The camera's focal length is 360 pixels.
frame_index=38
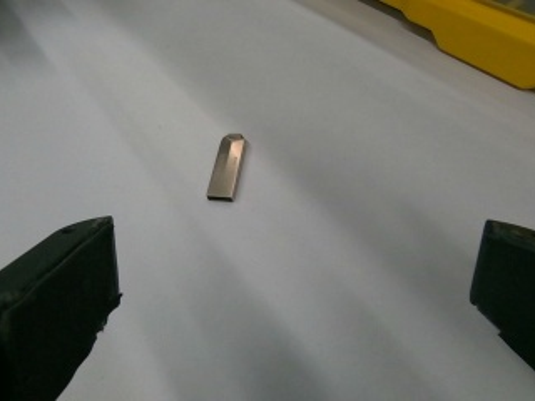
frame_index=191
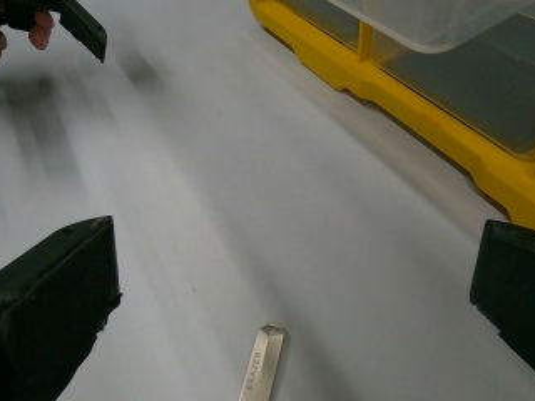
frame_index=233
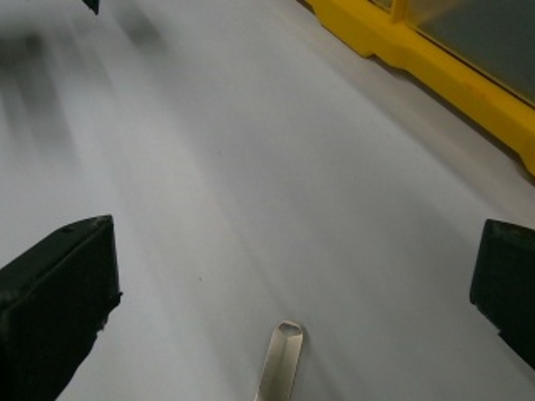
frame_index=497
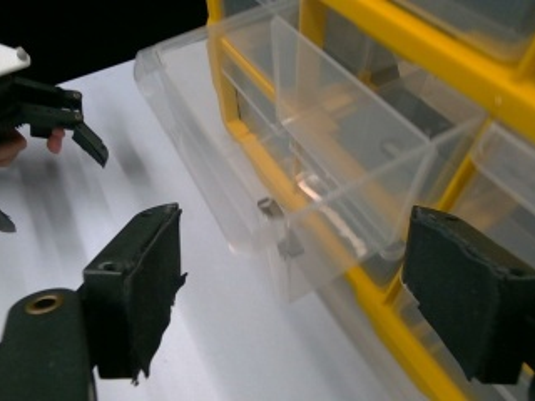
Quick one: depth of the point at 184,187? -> approx. 374 mm
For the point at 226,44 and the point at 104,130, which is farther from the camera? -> the point at 104,130
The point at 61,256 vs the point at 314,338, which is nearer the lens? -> the point at 314,338
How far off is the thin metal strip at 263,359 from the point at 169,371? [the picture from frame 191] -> approx. 43 mm
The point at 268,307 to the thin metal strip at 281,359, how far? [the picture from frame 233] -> approx. 22 mm
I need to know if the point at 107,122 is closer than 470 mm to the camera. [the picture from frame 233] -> yep
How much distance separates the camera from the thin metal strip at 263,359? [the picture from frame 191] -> approx. 160 mm
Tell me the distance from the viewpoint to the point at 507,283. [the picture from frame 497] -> approx. 67 mm
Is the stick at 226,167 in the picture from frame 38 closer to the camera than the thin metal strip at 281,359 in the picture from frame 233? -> nope
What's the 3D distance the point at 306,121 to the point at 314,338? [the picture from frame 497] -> approx. 168 mm
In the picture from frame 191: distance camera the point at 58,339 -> approx. 63 mm
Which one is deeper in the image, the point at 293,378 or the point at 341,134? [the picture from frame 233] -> the point at 341,134
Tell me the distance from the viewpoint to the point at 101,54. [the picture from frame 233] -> approx. 269 mm
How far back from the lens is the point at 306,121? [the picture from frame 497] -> approx. 213 mm
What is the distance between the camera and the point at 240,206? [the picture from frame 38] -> approx. 165 mm
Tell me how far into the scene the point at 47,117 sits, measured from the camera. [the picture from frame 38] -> approx. 213 mm
